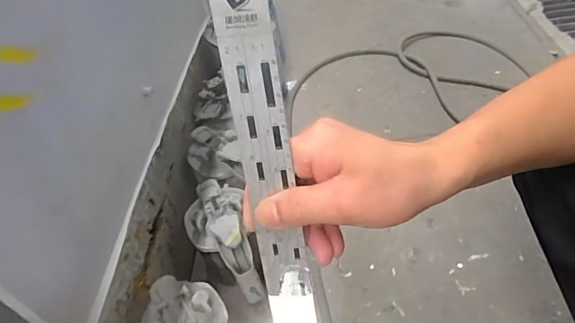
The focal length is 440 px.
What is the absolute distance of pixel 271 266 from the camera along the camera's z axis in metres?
0.318

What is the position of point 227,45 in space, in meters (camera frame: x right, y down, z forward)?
(-0.033, -0.067, 0.255)

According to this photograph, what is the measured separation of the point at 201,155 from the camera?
0.843m

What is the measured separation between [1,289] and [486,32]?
4.494 ft

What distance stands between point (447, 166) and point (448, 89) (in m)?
0.922

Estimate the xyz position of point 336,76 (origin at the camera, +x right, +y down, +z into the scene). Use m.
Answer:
(0.143, -0.243, 1.230)

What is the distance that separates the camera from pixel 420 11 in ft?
4.874

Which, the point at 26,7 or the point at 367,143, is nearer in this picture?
the point at 367,143

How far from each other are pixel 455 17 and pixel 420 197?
1.351 metres

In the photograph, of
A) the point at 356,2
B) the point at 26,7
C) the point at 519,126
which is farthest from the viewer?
the point at 356,2

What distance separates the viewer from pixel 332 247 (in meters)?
0.316

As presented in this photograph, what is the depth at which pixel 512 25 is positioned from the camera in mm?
1290

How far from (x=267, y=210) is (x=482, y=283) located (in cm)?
58.3

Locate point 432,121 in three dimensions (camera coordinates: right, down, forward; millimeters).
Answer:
(370, -100, 1075)

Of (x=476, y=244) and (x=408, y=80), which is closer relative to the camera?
(x=476, y=244)

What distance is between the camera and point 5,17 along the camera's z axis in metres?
0.377

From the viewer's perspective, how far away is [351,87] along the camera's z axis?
117.8cm

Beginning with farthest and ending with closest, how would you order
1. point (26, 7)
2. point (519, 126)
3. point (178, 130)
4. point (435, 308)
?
point (178, 130) → point (435, 308) → point (26, 7) → point (519, 126)

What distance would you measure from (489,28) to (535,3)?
0.653ft

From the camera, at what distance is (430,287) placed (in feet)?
2.426

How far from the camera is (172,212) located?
84.1 cm

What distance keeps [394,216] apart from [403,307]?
20.28 inches

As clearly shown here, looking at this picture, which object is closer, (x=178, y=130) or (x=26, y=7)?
(x=26, y=7)
